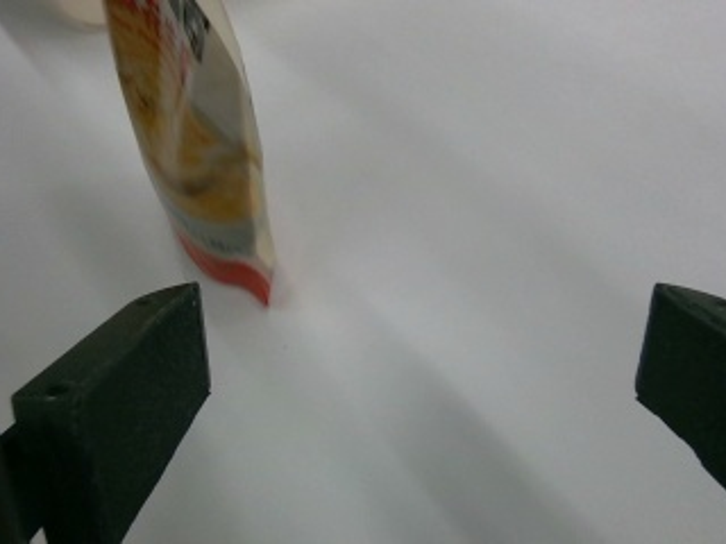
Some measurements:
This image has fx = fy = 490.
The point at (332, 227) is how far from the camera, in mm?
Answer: 191 mm.
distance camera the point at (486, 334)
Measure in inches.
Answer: 6.5 in.
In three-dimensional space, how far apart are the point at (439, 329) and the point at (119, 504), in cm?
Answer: 11.6 cm.
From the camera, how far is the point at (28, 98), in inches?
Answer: 9.4 in.
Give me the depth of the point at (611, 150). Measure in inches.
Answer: 8.3 in.
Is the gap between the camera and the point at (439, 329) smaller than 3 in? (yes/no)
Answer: No.
